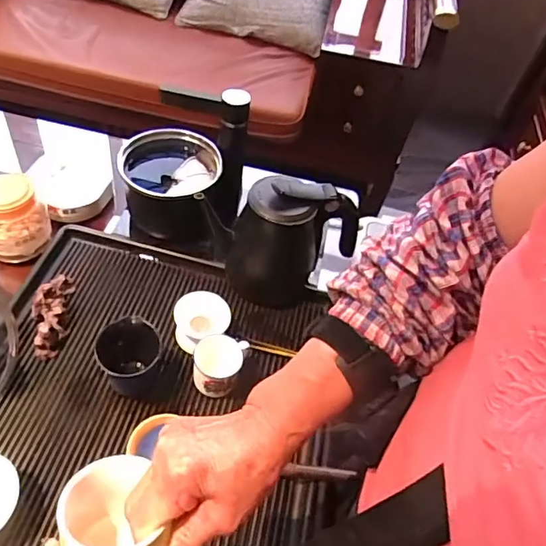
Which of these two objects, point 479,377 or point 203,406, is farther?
point 203,406

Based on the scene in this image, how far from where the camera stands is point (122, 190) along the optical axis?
83.7 centimetres

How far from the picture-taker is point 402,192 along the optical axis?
183.4 cm

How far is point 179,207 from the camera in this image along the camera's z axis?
2.809ft

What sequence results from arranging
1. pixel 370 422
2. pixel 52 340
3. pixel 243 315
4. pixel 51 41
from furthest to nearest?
1. pixel 51 41
2. pixel 243 315
3. pixel 52 340
4. pixel 370 422

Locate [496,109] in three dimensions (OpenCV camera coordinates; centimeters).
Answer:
(77.4, -57.3, 180.3)

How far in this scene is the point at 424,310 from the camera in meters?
0.355

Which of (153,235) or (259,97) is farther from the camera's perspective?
(259,97)

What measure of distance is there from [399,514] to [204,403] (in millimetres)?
410

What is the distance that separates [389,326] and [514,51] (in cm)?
165.1

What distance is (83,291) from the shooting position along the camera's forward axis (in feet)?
2.446

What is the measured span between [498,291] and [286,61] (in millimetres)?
1331

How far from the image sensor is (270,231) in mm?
759

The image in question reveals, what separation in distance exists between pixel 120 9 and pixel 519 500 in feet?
5.370

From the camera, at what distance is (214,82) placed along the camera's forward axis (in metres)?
1.425

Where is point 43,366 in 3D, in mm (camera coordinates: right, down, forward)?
(-315, 127, 666)

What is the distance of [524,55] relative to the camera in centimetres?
169.3

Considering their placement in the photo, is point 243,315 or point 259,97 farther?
point 259,97

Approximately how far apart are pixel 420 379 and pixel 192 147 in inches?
23.99

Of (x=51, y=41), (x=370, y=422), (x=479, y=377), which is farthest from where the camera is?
(x=51, y=41)

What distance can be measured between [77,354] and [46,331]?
0.055 m

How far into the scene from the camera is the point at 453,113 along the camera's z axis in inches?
67.76

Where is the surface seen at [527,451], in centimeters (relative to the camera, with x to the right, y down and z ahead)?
(10.4, 7.3, 22.3)
